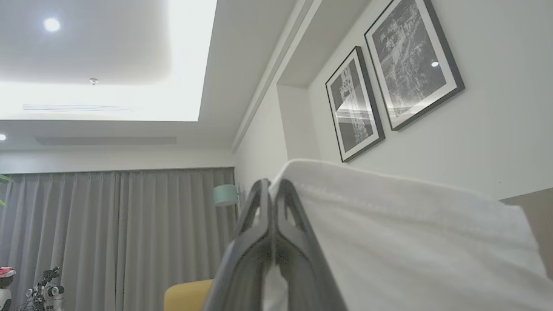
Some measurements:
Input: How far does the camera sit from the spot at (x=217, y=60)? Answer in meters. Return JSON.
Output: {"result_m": 2.472}
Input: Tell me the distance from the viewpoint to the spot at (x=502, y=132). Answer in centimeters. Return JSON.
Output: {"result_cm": 106.6}
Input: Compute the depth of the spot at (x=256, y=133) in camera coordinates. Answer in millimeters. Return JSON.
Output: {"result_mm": 3070}
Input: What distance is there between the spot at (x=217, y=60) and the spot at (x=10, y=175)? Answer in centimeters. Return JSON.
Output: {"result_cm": 292.0}
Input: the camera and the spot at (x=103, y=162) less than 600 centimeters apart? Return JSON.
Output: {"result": true}
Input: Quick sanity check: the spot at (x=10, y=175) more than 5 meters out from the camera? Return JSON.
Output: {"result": false}
